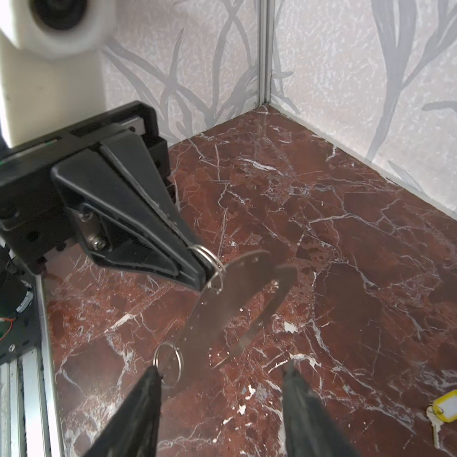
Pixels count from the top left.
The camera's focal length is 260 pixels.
(1) If the key at (437, 422) were knocked straight sideways toward the farther of the photo's left and right edges, which edge would it head for, left or right?
Solution: left
(2) If the camera panned left, would the yellow tag at (454, 405)'s distance from the centre of the view grow?
Solution: yes
(3) Which way should the wrist camera pan, left or right, to bring the yellow tag at (454, 405) to the middle of the image?
Solution: right
